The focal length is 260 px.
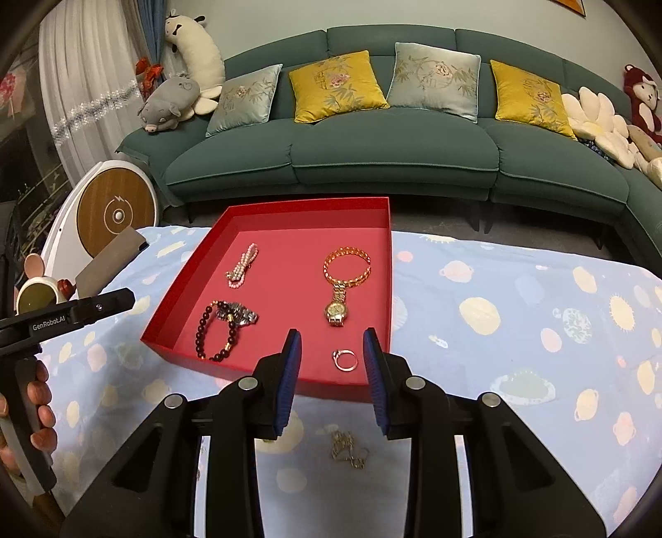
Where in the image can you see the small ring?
[346,359]

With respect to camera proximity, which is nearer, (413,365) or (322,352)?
(413,365)

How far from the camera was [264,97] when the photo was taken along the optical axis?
40.79 inches

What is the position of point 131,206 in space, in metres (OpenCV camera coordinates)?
(-0.941, -0.293, 0.903)

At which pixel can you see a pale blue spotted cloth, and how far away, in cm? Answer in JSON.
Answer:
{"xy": [517, 331], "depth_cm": 20.3}

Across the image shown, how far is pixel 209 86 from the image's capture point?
1.223m

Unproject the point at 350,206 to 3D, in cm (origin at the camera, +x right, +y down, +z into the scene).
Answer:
(2.5, -8.3, 33.4)

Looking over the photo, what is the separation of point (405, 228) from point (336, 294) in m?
0.782

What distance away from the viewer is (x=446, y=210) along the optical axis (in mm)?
1009

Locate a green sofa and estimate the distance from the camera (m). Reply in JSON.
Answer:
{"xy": [393, 157], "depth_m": 0.722}

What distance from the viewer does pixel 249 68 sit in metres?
1.168

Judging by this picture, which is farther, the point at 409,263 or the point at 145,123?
the point at 145,123

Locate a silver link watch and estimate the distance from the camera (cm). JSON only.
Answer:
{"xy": [242, 315], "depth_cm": 25.8}

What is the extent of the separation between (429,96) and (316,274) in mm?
1026

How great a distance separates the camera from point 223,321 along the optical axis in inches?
10.64

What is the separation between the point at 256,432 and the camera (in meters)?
0.063

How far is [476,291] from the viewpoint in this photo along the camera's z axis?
9.77 inches

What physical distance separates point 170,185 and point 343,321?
1.208 m

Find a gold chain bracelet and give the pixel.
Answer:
(348,267)

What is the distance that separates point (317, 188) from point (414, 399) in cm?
91.4

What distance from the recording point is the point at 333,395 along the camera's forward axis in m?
0.183

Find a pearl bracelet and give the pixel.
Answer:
(242, 267)

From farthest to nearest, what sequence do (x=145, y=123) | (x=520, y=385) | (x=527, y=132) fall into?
(x=145, y=123) > (x=527, y=132) > (x=520, y=385)
